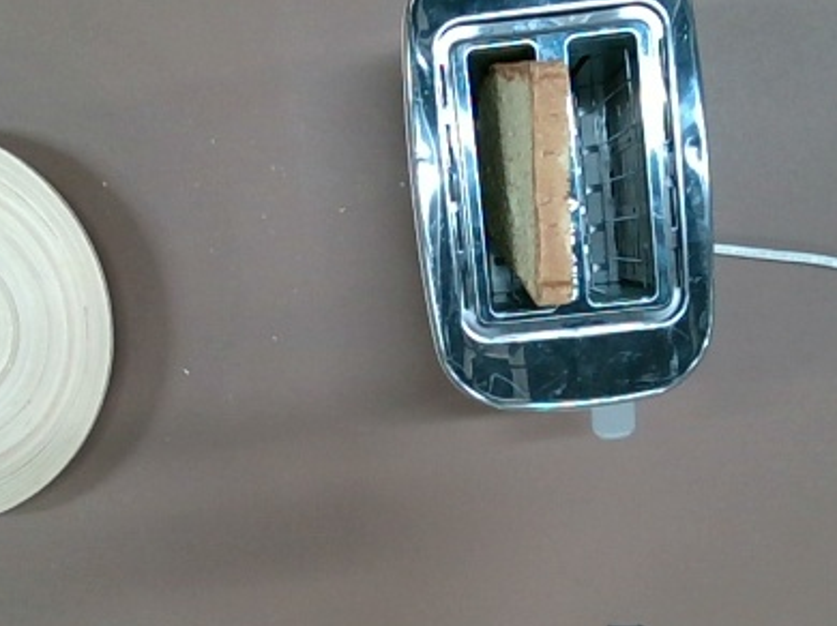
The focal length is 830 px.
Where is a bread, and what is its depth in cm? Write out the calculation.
Location: (524, 97)
Edge pixels: (522, 63), (530, 299)
Size in the image = sqrt((530 - 522)**2 + (299 - 63)**2) = 236 px
Physical size ~ 11.4 cm
Depth = focal length * physical size / size in the image = 830 * 11.4 / 236 = 40.1 cm
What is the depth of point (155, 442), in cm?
65.2
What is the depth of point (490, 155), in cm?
46.3
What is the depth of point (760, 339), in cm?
61.7
